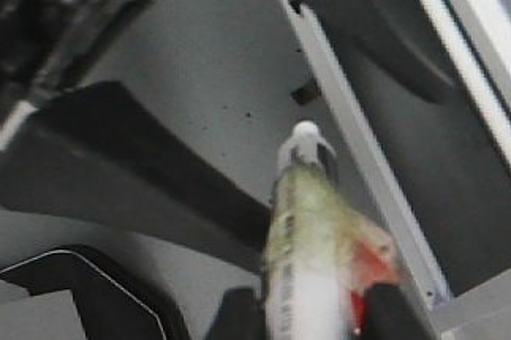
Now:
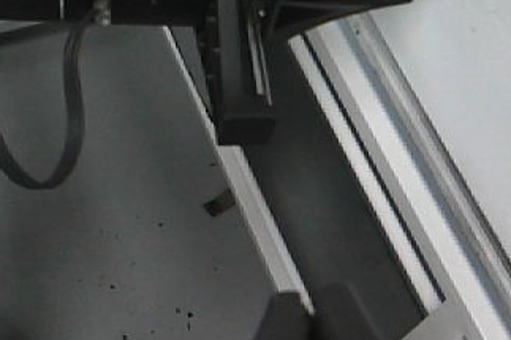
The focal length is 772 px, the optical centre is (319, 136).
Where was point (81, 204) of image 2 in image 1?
[168, 96]
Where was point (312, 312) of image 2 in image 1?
on the gripper
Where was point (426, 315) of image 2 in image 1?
out of view
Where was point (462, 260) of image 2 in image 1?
out of view
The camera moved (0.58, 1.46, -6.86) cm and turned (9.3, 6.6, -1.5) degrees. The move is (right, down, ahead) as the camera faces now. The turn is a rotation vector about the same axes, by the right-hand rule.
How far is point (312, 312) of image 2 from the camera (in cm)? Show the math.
Same point in image 1: it moves with the camera, so can't triangulate
Depth by eye ≈ 10.4 cm
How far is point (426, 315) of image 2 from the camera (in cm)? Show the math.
Same point in image 1: out of view, so can't triangulate
Depth by eye ≈ 46.4 cm
